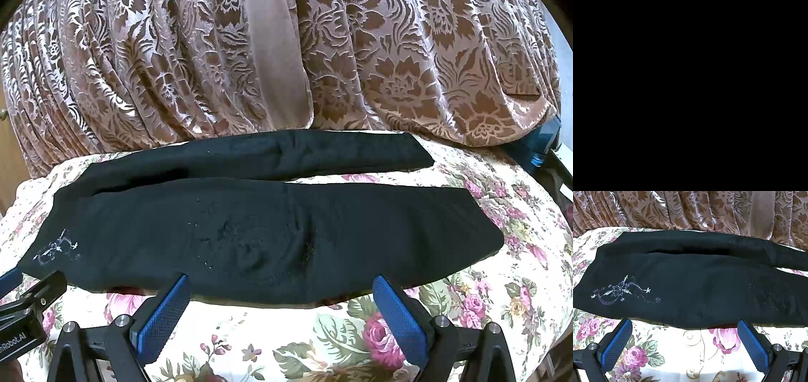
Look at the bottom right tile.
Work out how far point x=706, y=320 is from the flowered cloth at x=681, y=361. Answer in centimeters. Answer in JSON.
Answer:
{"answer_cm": 7.3}
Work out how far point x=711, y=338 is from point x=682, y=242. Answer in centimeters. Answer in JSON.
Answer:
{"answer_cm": 24.2}
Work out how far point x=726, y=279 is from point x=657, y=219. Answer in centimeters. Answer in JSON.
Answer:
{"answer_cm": 40.8}
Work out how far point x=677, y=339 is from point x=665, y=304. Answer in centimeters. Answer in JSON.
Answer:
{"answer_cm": 6.4}
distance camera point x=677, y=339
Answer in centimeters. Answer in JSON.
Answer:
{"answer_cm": 17.3}
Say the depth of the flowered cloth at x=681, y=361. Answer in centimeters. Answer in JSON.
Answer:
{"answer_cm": 15.0}
